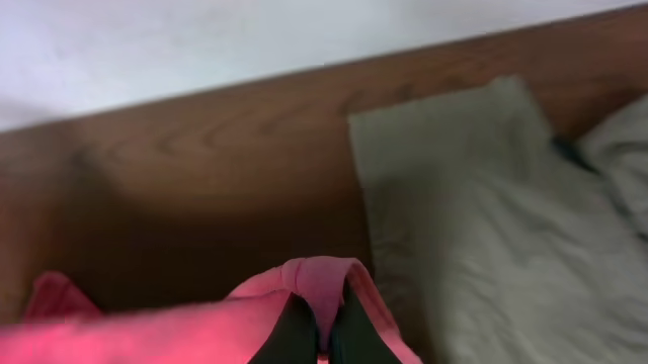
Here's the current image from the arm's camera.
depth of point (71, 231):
575 millimetres.
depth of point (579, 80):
443 millimetres.
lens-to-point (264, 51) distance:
523 millimetres.
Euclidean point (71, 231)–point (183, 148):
248 millimetres.
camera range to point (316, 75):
556 millimetres.
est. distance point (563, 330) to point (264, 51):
526 millimetres.
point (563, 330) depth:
325 millimetres.
